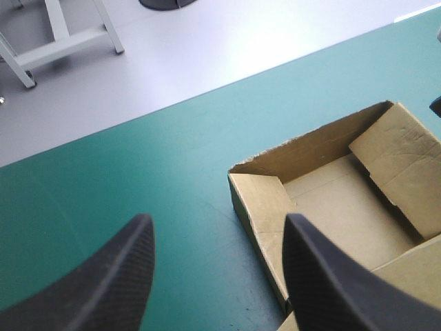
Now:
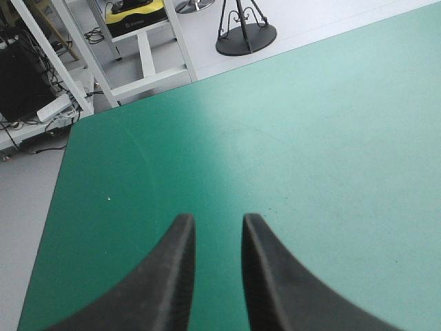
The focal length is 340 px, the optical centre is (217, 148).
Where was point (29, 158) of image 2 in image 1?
out of view
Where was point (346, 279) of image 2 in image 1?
out of view
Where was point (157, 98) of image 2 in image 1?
[86, 141]
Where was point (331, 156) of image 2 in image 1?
hidden
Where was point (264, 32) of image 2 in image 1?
out of view
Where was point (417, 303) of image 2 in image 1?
out of view
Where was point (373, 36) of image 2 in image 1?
[317, 68]
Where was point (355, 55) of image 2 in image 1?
[302, 95]
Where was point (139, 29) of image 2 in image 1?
out of view
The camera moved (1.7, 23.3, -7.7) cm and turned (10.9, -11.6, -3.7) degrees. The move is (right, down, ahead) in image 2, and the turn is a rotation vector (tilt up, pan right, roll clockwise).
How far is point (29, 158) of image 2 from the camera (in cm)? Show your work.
Match in image 1: out of view, so can't triangulate
Depth by eye: about 255.2 cm
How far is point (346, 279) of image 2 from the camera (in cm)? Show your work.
Match in image 1: out of view, so can't triangulate
Depth by eye: about 39.2 cm
